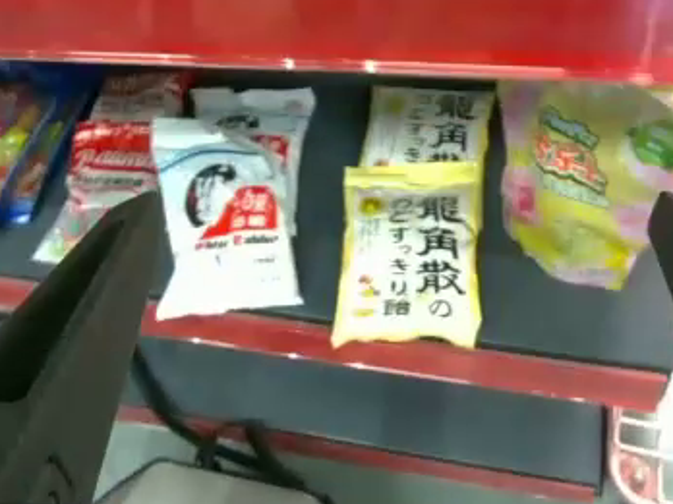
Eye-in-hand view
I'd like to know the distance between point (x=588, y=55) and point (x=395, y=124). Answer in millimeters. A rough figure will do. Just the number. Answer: 477
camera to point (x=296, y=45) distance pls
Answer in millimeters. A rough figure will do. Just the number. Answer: 246
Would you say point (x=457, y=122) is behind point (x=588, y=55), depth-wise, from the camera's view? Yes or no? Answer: yes
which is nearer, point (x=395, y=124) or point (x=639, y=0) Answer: point (x=639, y=0)
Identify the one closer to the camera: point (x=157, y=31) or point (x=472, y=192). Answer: point (x=157, y=31)
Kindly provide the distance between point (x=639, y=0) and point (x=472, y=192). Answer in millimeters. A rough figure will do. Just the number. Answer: 434
